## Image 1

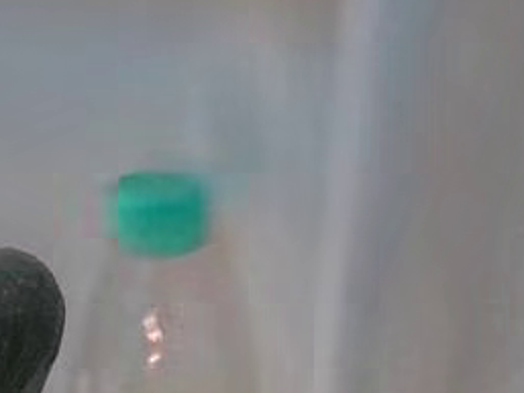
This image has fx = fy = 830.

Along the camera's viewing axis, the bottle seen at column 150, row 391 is 26 centimetres out.
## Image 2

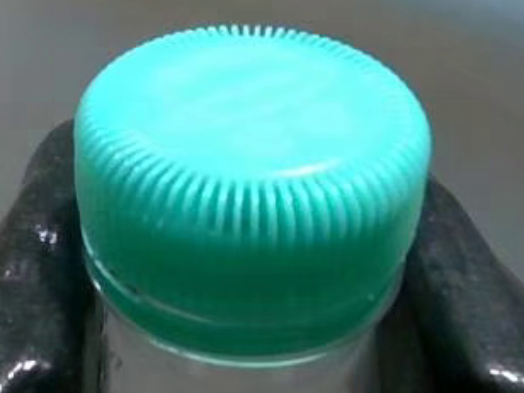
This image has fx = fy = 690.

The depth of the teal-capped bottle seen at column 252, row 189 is 6 centimetres.
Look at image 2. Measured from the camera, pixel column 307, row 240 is 6 centimetres away.
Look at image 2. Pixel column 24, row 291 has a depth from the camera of 6 centimetres.
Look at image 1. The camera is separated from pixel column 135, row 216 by 23 centimetres.
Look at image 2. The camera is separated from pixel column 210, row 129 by 6 centimetres.
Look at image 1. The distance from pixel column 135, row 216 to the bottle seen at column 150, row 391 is 7 centimetres.
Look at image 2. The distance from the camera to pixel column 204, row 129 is 6 centimetres.
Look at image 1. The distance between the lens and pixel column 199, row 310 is 25 centimetres.
